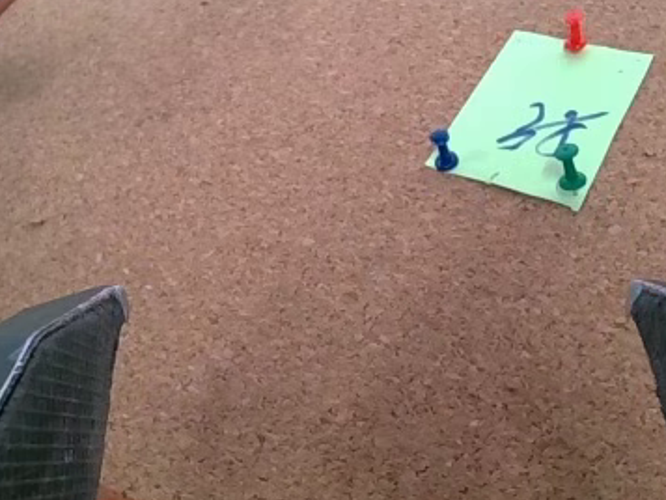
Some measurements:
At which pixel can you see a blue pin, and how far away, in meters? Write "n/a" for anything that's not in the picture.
(443, 148), 0.238m
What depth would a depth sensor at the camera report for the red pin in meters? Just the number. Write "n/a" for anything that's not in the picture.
0.257
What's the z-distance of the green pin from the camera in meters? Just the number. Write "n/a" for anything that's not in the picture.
0.222
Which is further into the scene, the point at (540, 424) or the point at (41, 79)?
point at (41, 79)
